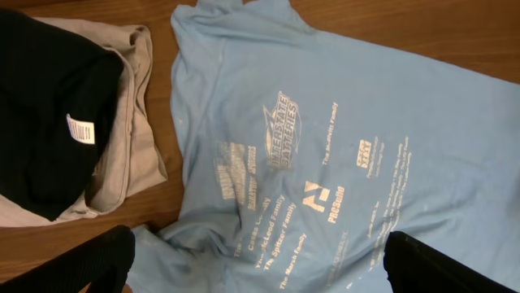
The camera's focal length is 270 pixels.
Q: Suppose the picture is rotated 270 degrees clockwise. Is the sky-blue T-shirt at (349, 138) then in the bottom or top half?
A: top
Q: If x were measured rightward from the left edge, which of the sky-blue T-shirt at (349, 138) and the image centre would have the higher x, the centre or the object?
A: the object
